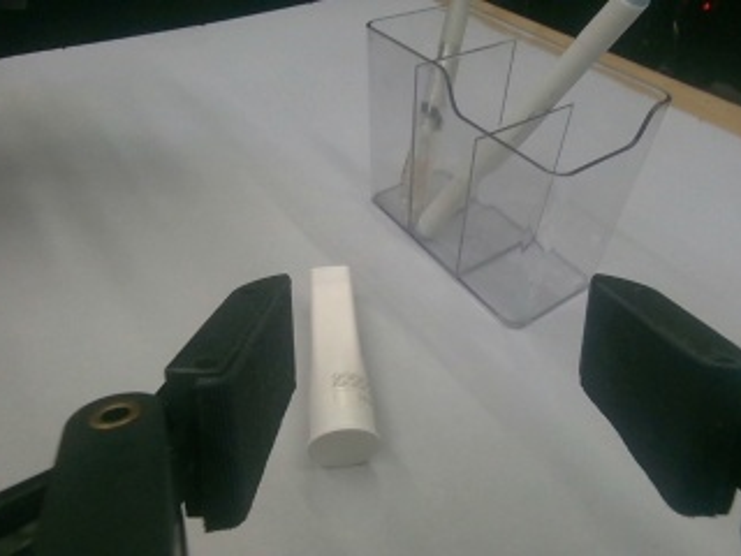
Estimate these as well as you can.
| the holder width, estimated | 13.1 centimetres |
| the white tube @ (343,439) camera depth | 17.5 centimetres |
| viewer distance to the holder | 20.2 centimetres |
